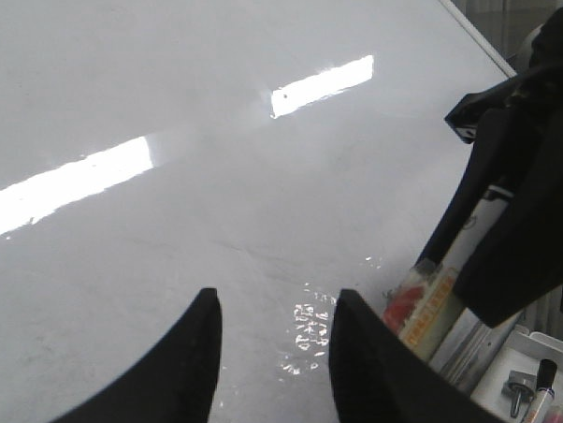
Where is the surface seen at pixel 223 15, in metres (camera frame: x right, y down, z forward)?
(-0.042, -0.144, 0.335)

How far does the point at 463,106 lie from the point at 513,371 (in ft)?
1.216

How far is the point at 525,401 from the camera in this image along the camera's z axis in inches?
18.48

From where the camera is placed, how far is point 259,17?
355 mm

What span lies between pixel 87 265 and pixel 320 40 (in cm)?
26.8

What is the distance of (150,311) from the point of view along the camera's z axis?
0.208 metres

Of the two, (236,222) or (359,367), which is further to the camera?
(236,222)

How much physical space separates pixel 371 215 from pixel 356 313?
0.202m

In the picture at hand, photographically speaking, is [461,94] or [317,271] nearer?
[317,271]

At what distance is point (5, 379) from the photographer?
0.174 m

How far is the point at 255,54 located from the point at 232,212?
0.451 feet

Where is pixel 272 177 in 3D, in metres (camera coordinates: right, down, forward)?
(-0.005, -0.021, 0.277)

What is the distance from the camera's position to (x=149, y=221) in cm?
22.7

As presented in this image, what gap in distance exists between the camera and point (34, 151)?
8.57 inches

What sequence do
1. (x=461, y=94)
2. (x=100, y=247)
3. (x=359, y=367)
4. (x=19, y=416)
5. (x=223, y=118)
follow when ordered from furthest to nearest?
(x=461, y=94), (x=223, y=118), (x=100, y=247), (x=19, y=416), (x=359, y=367)

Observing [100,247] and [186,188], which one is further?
[186,188]

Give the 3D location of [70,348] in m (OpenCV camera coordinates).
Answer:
(-0.084, 0.054, 0.188)

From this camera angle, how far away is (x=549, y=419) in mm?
441

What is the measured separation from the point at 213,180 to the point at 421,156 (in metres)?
0.183

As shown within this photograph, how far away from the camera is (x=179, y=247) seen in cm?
22.8

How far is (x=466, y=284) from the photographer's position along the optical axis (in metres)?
0.162

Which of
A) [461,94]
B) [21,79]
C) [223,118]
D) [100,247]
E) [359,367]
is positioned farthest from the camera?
[461,94]

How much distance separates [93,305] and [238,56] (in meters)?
0.197
